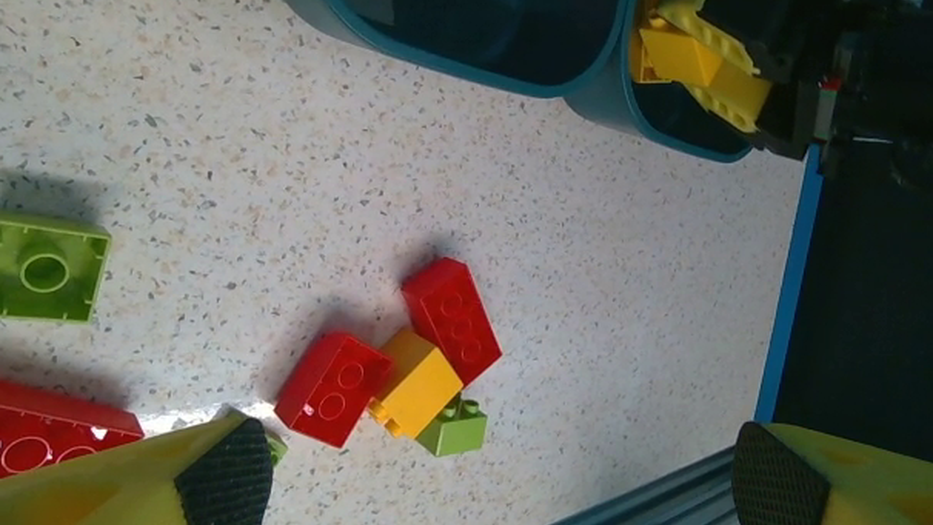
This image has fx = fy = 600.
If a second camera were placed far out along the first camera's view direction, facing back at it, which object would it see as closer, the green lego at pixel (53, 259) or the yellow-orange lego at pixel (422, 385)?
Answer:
the yellow-orange lego
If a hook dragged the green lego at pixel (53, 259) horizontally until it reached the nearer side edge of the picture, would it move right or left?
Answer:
left
